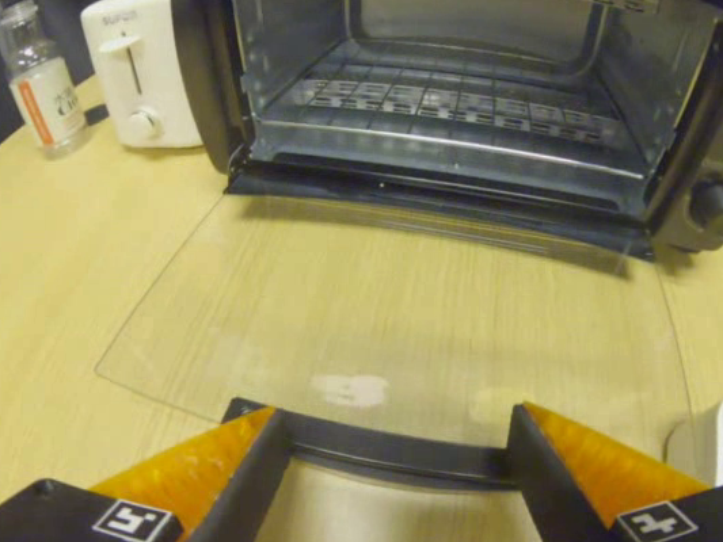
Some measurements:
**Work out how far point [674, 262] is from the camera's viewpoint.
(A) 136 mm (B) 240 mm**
B

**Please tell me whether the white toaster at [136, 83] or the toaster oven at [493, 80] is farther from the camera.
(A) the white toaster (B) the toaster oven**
B

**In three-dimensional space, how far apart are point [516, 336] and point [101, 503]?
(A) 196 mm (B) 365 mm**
A

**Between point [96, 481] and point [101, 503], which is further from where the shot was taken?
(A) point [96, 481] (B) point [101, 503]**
A

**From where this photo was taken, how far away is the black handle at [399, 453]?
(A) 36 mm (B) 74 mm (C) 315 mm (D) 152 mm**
D

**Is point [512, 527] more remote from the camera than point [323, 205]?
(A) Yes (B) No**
B

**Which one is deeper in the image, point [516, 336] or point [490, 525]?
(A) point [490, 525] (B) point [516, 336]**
B

